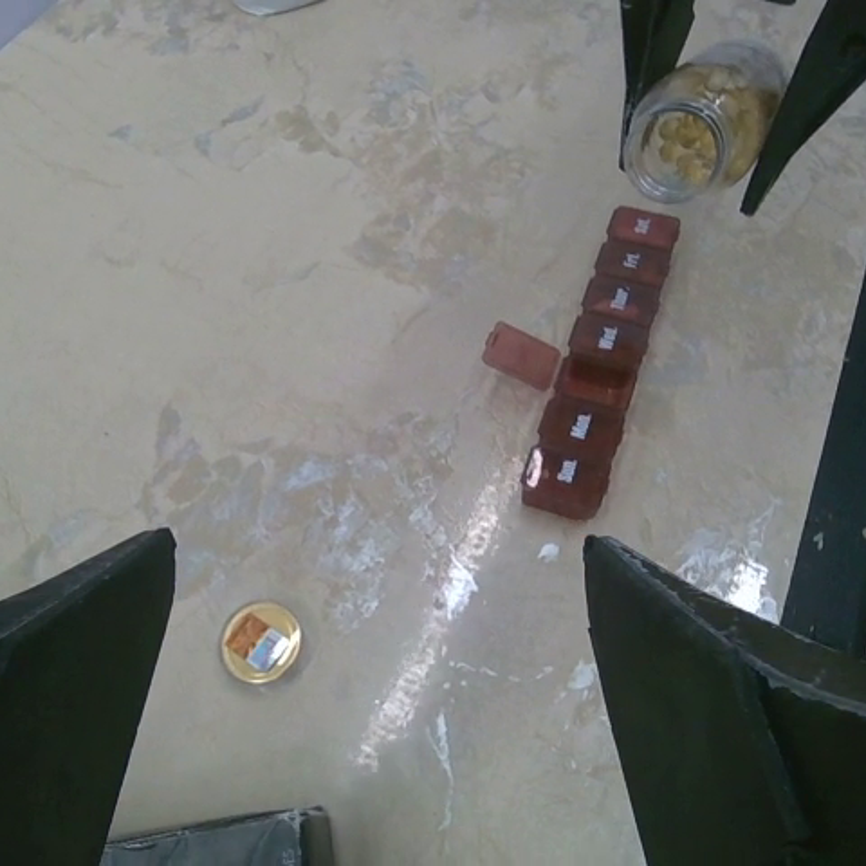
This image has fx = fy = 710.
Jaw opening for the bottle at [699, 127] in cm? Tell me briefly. About 4.8 cm.
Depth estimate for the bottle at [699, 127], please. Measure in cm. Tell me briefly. The bottle at [699, 127] sits about 25.6 cm away.
